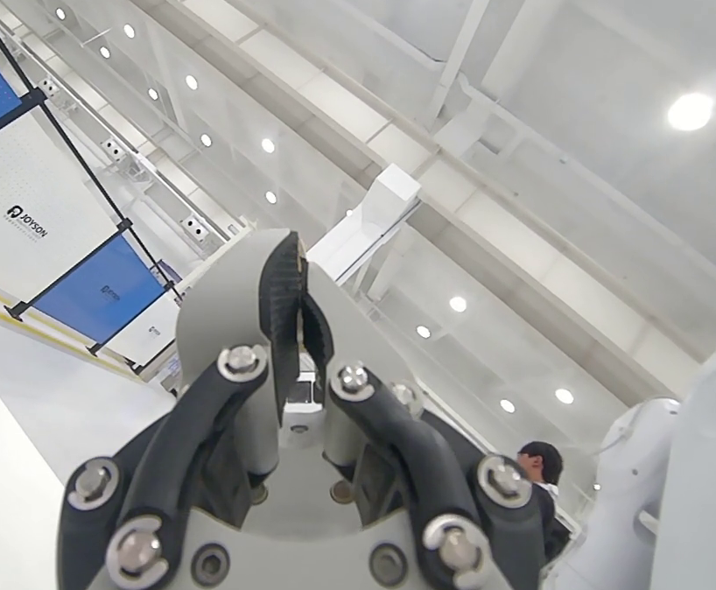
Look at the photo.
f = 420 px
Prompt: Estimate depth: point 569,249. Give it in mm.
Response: Around 5064 millimetres.

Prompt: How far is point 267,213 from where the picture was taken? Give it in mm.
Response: About 7216 millimetres from the camera.

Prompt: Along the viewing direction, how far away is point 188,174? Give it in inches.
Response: Maybe 275.5 inches.

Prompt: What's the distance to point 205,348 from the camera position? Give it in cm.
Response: I'd estimate 11.0 centimetres.

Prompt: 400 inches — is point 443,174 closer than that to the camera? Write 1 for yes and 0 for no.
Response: 1

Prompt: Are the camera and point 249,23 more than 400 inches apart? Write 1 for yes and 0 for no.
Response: 0

